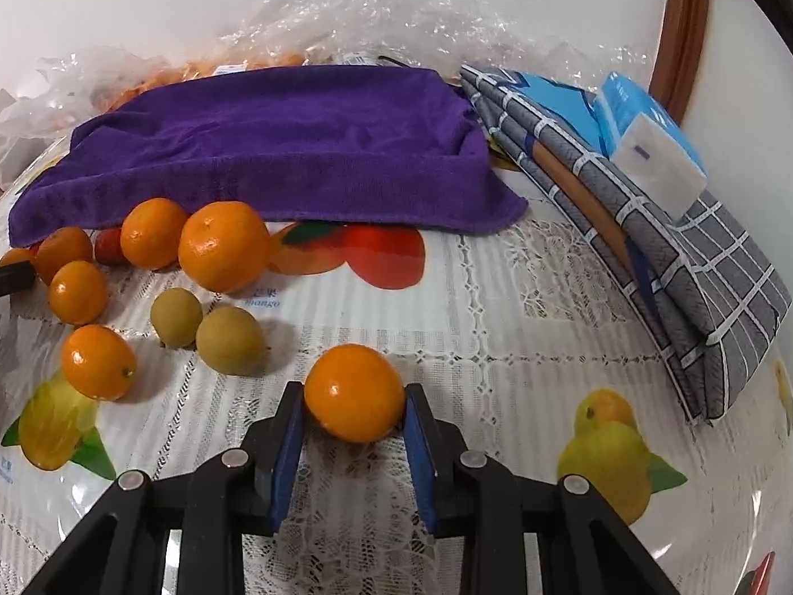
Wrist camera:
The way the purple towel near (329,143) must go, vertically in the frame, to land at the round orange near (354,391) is down.
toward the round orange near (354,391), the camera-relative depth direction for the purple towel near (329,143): closer
